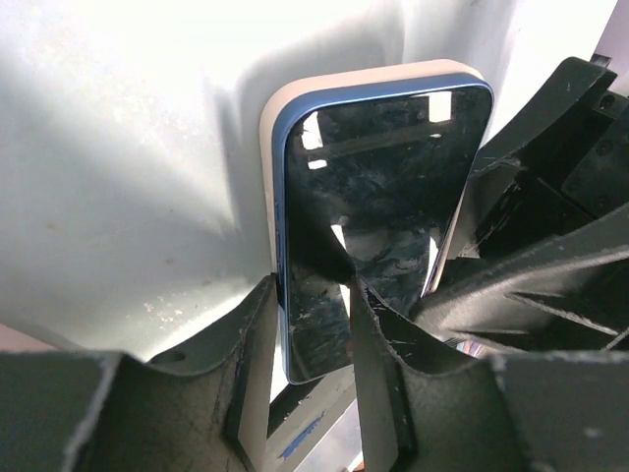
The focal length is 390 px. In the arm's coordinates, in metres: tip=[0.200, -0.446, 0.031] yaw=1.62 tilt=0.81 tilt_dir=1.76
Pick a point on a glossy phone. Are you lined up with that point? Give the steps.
Glossy phone: pixel (370, 149)
Where the gripper would land if it went straight down: (313, 284)
Gap right in the picture: about 0.017 m
Gap up in the picture: about 0.055 m
Picture right, in the arm's axes = (cos(yaw), sin(yaw)) = (cos(1.62), sin(1.62)) = (-0.049, 0.999)
Picture up, in the arm's axes = (-sin(yaw), cos(yaw)) = (-0.999, -0.049)
Move = gap right * picture right + gap up * picture up = 0.017 * (-0.049, 0.999) + 0.055 * (-0.999, -0.049) = (-0.056, 0.014) m
Goal = tip + move = (0.200, -0.446) + (-0.056, 0.014) = (0.144, -0.432) m
Distance to move = sqrt((-0.056)^2 + 0.014^2) = 0.058 m
Lined up (within 0.02 m)? 0.058 >= 0.02, so no
